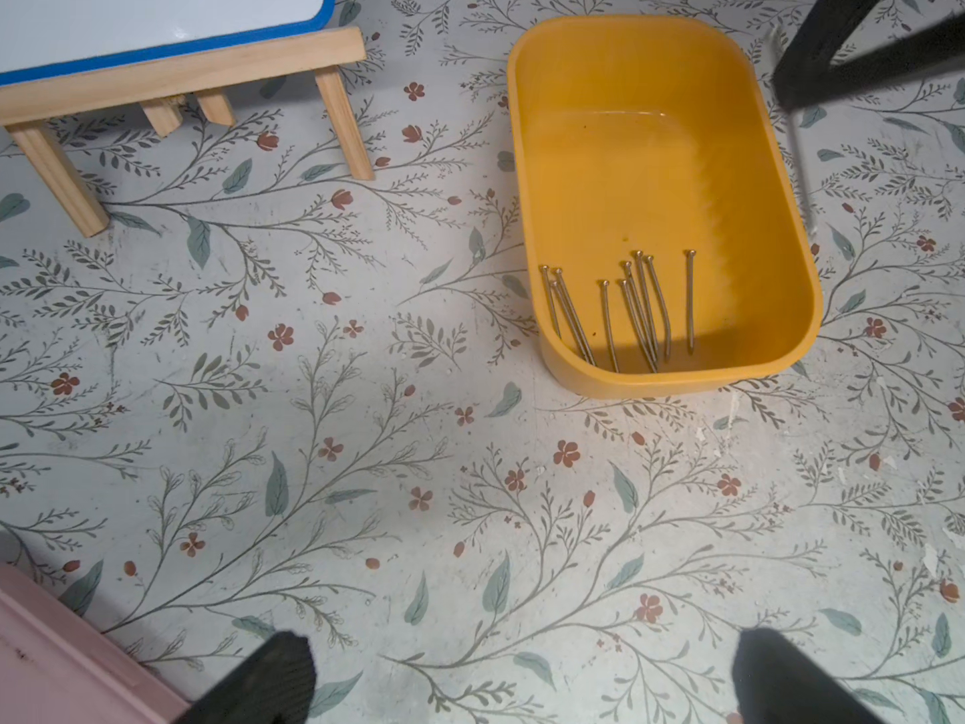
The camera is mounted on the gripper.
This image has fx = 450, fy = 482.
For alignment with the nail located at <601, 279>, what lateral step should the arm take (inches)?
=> right 2.3
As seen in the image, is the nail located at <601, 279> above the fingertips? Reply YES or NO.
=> YES.
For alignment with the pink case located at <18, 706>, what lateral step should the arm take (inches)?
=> left 9.0
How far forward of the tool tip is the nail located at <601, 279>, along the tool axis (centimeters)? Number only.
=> 25.5
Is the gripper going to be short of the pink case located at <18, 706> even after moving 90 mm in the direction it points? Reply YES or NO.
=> NO.
